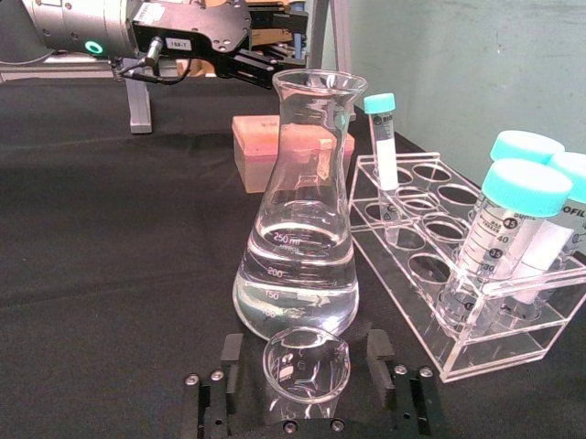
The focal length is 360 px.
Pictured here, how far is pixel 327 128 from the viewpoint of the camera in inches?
6.51

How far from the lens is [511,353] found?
223mm

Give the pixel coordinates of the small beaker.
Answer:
(306,368)

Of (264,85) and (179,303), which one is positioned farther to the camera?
(264,85)

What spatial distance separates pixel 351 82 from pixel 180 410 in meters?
0.185

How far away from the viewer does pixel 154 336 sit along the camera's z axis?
21.9 cm

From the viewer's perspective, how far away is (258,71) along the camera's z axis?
0.955 ft

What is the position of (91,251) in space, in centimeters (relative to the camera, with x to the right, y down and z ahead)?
(-15.7, 2.5, 28.0)

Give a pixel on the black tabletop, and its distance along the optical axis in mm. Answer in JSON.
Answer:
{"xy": [110, 237], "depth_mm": 296}

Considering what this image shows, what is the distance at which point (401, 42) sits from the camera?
3.491 ft

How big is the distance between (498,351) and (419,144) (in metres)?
0.929

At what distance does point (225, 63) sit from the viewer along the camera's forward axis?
0.296 meters

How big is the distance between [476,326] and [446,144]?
0.864m

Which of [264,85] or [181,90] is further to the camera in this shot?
[181,90]

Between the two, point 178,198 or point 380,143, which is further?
point 178,198

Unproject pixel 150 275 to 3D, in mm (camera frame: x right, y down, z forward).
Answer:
(-103, 40, 262)

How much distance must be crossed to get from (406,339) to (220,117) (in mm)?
437

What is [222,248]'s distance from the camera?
0.964ft

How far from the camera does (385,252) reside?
302mm
